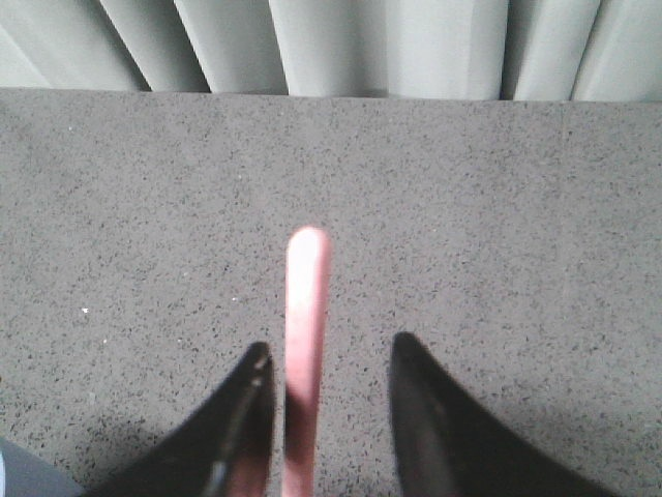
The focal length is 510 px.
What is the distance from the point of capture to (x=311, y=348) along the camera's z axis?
0.315 feet

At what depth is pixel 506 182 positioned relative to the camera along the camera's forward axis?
1.200 feet

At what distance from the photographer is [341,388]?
0.966ft

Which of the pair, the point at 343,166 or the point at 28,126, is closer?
the point at 343,166

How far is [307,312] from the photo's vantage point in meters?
0.093

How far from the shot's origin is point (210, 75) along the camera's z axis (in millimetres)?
490

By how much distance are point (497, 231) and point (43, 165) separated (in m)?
0.396

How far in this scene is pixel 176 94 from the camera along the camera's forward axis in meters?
0.499

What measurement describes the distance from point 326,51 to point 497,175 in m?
0.180

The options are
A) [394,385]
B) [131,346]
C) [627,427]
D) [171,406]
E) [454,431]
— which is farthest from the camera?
[131,346]

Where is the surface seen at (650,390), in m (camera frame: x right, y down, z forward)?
(0.168, 0.080, 0.267)

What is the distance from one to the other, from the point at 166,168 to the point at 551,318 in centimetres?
32.0

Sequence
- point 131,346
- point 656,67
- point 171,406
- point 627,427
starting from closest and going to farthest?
point 627,427 → point 171,406 → point 131,346 → point 656,67

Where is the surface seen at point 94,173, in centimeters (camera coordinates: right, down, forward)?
(-20.4, -5.5, 44.8)

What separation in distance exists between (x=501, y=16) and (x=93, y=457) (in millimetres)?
393

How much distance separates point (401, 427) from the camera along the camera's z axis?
98 mm

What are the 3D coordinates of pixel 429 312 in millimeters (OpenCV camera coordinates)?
(63, 47, 315)

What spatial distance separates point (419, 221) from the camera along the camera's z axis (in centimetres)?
35.8

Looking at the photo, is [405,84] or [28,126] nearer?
[405,84]

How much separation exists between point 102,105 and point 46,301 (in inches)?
8.87

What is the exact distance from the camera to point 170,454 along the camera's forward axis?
0.071m

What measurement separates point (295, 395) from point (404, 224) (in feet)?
0.880

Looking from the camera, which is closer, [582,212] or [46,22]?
[582,212]
